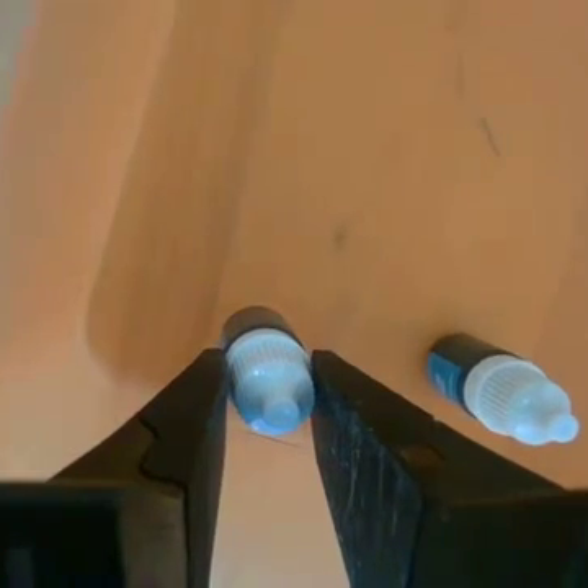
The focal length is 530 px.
As seen in the frame, should the small upright bottle @ (x=267, y=379) be carried up or down to reach the orange tray @ (x=383, y=180)?
A. down
B. up
B

To end up at the orange tray @ (x=383, y=180), should the small upright bottle @ (x=267, y=379) be nudged left or right?
A. left
B. right
B

Select farther or closer: relative to the camera, which way must the small upright bottle @ (x=267, y=379) move to reach the orange tray @ (x=383, y=180)?
A. farther
B. closer
A

